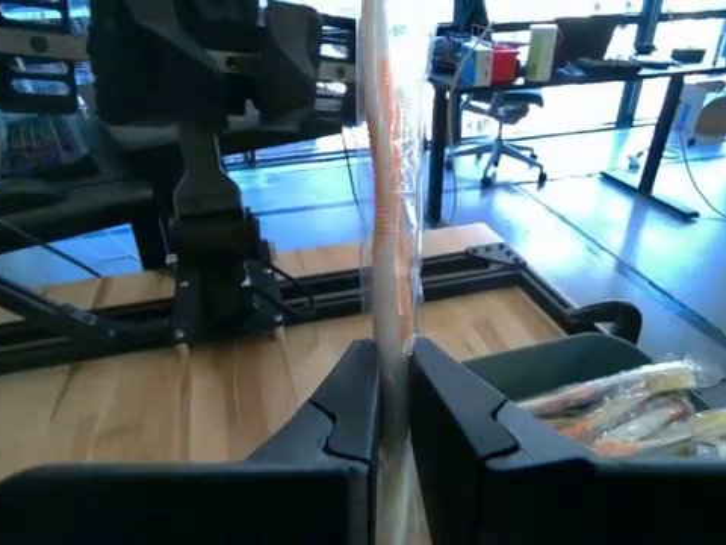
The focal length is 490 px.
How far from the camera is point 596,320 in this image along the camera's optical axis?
529 millimetres

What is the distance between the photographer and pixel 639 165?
326.7 centimetres

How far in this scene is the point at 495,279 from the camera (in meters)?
0.622

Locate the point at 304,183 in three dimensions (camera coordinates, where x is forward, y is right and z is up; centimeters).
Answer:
(330.9, -39.7, 59.9)

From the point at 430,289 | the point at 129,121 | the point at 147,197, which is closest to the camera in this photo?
the point at 129,121

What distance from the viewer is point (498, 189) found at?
314.0cm

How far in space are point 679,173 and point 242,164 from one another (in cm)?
302.6

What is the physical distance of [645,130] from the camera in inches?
152.19

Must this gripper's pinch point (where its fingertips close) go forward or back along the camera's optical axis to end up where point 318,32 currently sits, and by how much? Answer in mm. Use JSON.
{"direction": "forward", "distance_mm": 134}

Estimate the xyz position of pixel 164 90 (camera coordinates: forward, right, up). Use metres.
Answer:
(0.191, -0.079, 0.072)

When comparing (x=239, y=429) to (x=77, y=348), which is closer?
(x=239, y=429)

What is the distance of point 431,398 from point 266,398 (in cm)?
41.7

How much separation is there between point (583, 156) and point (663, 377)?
3.541 meters

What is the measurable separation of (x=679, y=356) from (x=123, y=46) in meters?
2.033

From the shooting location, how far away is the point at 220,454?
16.26 inches

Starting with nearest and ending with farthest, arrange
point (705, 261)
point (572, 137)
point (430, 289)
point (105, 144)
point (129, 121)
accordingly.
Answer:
point (129, 121) < point (430, 289) < point (105, 144) < point (705, 261) < point (572, 137)

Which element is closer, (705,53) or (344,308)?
(344,308)

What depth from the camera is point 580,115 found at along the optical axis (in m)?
3.787

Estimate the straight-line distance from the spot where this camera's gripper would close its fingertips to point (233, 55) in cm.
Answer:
19.2

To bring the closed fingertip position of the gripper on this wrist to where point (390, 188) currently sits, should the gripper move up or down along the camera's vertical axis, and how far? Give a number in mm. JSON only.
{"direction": "up", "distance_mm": 35}

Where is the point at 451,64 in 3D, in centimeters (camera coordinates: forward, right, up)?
(222.2, 40.0, 94.4)

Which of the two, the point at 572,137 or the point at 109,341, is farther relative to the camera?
the point at 572,137

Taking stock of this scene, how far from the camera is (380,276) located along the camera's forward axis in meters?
0.096

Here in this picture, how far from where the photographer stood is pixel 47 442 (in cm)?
42.4

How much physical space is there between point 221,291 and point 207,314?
0.114ft

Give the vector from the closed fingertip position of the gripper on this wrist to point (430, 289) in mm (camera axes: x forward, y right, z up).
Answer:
(496, 75, -3)

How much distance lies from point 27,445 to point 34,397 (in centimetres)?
6.7
